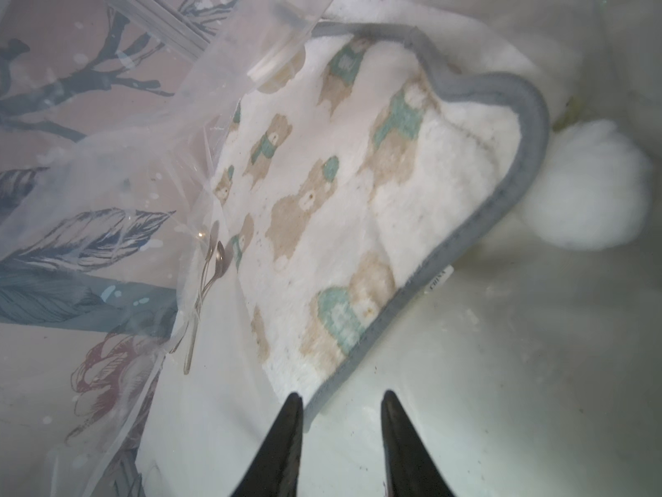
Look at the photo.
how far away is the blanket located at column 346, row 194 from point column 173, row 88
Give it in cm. 57.3 cm
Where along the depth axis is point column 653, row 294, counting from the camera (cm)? I'd estimate 10.6 cm.
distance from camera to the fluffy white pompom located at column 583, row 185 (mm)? Around 112 mm.
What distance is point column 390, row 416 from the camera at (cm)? About 8.0 cm from the camera.
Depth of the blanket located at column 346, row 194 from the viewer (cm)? Roughly 19.3 cm.
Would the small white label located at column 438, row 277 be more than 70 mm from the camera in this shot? Yes
